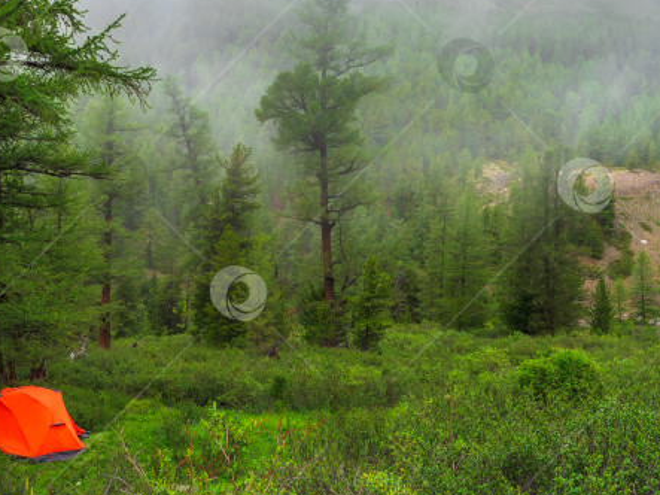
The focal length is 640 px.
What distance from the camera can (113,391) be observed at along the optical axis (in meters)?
18.6

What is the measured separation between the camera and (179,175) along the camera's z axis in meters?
46.2

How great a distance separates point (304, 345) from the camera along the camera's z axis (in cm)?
2423

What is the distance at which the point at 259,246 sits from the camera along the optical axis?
2705cm

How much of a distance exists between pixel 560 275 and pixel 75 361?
21395 mm

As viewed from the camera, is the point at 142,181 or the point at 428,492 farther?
the point at 142,181

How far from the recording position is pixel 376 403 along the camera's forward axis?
14300 millimetres

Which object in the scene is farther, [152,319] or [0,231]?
[152,319]

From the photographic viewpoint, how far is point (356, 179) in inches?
1086

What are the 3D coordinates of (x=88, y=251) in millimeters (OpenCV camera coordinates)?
(-7660, 89, 20232)

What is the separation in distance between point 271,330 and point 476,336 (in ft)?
31.9

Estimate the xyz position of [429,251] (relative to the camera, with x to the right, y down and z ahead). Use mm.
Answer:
(6748, 180, 43361)

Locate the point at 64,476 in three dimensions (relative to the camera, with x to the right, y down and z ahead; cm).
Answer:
(-403, 345, 993)

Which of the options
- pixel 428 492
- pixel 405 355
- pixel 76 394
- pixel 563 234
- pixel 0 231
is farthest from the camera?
pixel 563 234

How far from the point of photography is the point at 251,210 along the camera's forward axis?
29.3 m

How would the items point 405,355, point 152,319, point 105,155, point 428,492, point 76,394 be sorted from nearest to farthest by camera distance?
1. point 428,492
2. point 76,394
3. point 405,355
4. point 105,155
5. point 152,319

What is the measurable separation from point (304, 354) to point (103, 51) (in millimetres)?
14281

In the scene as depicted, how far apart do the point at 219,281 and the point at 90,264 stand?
21.8 ft

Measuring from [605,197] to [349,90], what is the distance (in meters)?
32.4

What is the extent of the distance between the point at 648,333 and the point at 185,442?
85.3 feet

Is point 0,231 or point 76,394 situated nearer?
point 0,231

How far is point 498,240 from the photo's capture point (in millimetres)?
37079

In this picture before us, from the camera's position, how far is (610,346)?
74.4 feet
